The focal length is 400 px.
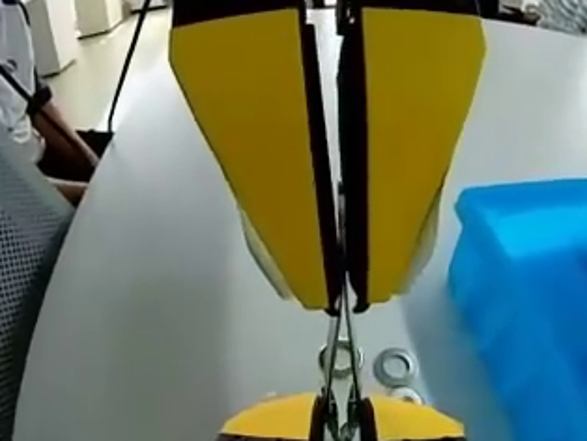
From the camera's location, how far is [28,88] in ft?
1.995

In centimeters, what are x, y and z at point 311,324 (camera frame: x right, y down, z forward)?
(0.8, 4.8, 17.9)

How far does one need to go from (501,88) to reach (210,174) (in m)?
0.323

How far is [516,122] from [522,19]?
1.947m

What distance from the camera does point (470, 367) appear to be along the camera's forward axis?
0.155 meters

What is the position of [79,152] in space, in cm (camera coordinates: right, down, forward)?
(-44.8, -13.8, 72.8)

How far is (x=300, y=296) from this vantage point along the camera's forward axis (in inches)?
2.34

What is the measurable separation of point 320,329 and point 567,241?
15.1 centimetres

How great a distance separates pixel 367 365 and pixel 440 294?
0.055m

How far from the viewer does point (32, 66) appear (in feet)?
2.021

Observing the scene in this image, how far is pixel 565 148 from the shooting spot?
28.7cm

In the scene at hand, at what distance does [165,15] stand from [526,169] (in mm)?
4166

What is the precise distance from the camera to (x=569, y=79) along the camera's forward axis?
1.373 ft

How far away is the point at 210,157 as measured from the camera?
0.930 feet

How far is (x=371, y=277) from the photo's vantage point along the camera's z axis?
5.9 cm

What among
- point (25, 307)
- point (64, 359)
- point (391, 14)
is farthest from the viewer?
point (25, 307)

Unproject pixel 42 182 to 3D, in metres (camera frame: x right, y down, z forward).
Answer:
(-0.172, -0.025, 0.230)

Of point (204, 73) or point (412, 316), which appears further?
point (412, 316)

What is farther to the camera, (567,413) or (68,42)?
(68,42)

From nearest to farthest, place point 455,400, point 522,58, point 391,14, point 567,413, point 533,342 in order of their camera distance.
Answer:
1. point 391,14
2. point 567,413
3. point 533,342
4. point 455,400
5. point 522,58

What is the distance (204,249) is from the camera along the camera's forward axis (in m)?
0.217

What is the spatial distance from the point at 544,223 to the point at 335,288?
6.76 inches

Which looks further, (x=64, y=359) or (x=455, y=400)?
(x=64, y=359)
